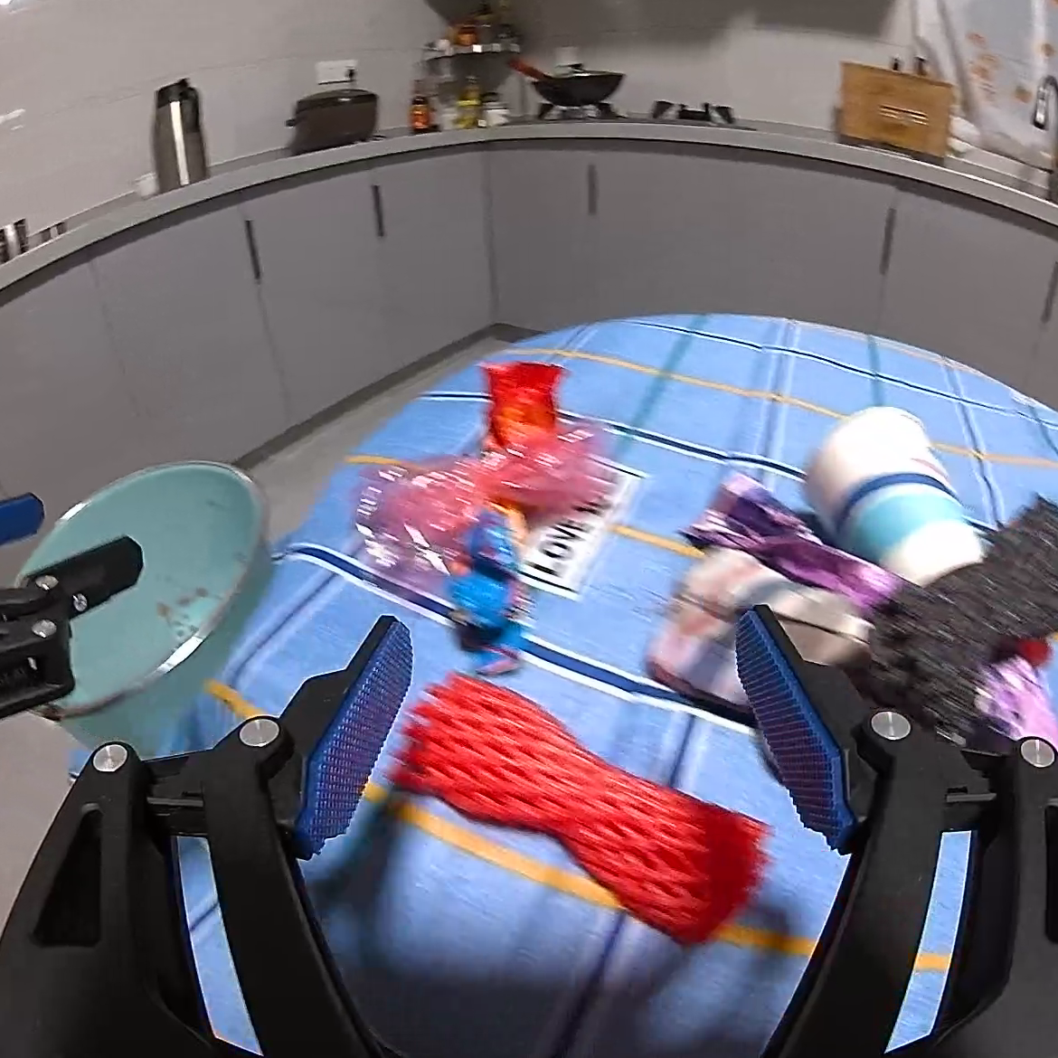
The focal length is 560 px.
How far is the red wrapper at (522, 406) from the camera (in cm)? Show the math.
Actual size ≈ 3.3 cm
Edges: (489, 406), (557, 406)
Size in the image = 557 - 489 = 68 px
Depth = focal length · actual size / size in the image = 560 · 3.3 / 68 = 27.2 cm
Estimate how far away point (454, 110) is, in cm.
164.3
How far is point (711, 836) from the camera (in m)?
0.118
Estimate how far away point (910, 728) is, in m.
0.068
